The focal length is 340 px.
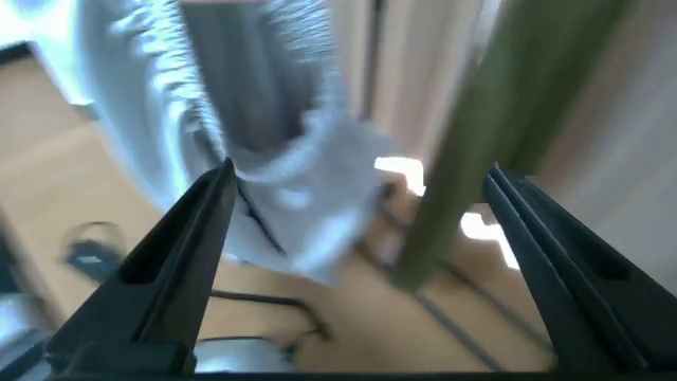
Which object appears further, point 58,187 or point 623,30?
point 58,187

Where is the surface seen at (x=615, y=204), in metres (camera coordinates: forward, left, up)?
(0.802, -0.655, -0.029)

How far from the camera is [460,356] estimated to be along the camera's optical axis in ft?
3.183

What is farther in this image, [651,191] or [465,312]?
[465,312]

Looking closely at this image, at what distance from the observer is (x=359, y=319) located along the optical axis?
1.057 m

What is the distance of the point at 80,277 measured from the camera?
1.162 meters

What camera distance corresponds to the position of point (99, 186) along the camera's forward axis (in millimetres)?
1389

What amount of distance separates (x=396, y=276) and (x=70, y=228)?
1.219 m

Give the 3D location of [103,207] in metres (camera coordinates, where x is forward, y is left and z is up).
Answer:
(1.330, 0.913, -0.061)

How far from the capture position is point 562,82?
680mm

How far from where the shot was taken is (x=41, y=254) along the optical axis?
122.8 centimetres

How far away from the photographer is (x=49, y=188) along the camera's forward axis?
4.585ft

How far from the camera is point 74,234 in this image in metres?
1.267

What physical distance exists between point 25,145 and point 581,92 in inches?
82.48

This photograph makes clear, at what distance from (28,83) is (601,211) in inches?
100.99

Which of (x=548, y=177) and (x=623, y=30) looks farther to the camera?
(x=548, y=177)

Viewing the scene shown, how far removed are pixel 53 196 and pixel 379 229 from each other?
131.2 centimetres

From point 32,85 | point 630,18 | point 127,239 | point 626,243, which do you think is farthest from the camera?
point 32,85

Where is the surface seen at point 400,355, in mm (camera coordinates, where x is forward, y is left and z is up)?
(984, -182, -467)

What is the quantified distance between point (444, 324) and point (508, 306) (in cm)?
20.4

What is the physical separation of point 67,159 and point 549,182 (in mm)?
1836

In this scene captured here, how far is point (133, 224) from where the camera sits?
50.30 inches

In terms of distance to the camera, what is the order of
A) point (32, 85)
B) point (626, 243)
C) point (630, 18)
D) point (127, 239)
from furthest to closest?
1. point (32, 85)
2. point (127, 239)
3. point (626, 243)
4. point (630, 18)
